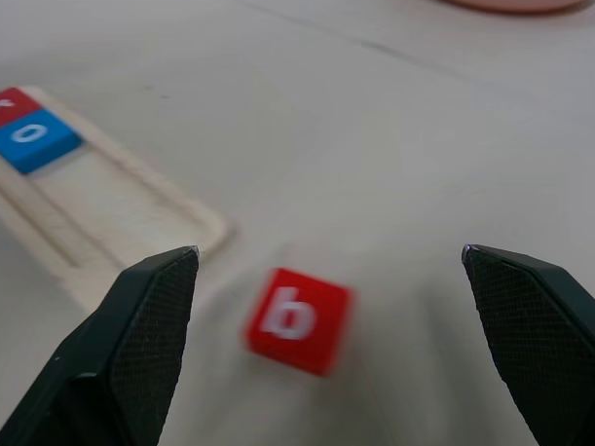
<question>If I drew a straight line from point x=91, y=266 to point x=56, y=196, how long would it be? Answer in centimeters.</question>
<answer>4.6</answer>
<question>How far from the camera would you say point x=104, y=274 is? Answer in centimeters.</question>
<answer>14.0</answer>
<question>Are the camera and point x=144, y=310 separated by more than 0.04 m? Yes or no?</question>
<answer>yes</answer>
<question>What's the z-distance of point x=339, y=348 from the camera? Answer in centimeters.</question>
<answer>12.3</answer>
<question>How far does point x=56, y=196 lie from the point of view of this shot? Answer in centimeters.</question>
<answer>16.6</answer>
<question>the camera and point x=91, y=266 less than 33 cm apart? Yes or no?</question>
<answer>yes</answer>
